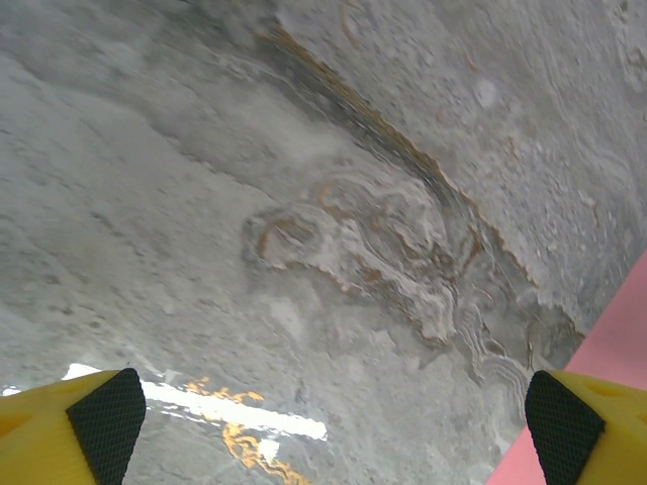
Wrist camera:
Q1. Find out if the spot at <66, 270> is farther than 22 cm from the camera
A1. No.

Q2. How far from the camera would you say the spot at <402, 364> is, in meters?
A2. About 0.168 m.

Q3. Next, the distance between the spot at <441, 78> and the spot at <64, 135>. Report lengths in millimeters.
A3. About 124 mm.

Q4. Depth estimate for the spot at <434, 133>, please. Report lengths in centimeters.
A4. About 15.0 cm.

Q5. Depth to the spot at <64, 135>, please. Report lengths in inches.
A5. About 4.2 in.

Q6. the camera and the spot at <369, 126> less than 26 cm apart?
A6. Yes.

